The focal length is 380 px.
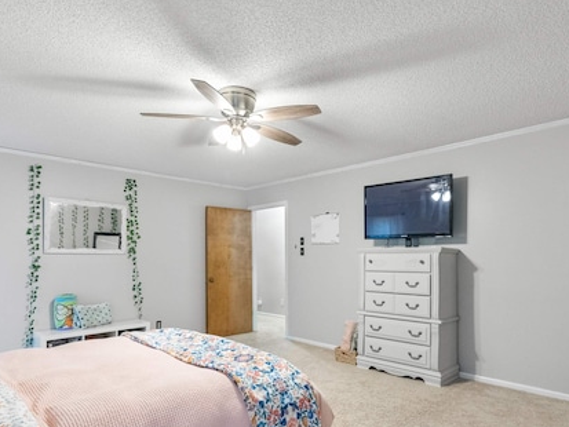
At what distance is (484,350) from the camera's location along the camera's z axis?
3.52m

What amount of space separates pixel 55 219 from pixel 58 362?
8.80 feet

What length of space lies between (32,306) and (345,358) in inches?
139

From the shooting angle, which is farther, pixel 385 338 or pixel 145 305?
pixel 145 305

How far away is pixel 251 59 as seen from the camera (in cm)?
226

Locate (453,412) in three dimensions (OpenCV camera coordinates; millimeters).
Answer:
(1355, 1590, 2824)

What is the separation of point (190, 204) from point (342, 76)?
3.65 meters

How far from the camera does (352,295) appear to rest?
4694 mm

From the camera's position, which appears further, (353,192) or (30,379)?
(353,192)

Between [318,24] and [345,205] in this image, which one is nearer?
[318,24]

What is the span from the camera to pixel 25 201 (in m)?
4.24

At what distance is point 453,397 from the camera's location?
10.3ft

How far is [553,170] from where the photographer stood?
3.24 m

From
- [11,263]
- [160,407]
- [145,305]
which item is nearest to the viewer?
[160,407]

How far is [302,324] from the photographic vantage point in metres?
5.27

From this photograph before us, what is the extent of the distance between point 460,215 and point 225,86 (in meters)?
2.69

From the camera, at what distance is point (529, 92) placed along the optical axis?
8.76 feet

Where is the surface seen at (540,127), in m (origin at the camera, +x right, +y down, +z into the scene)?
(2.28, -0.75, 3.32)

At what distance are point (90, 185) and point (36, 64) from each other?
8.36ft

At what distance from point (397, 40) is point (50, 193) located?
13.3ft

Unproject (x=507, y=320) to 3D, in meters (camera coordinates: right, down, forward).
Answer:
(2.12, 1.01, 3.40)

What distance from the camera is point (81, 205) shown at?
181 inches

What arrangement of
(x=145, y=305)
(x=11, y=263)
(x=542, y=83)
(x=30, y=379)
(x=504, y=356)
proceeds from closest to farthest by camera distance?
(x=30, y=379)
(x=542, y=83)
(x=504, y=356)
(x=11, y=263)
(x=145, y=305)
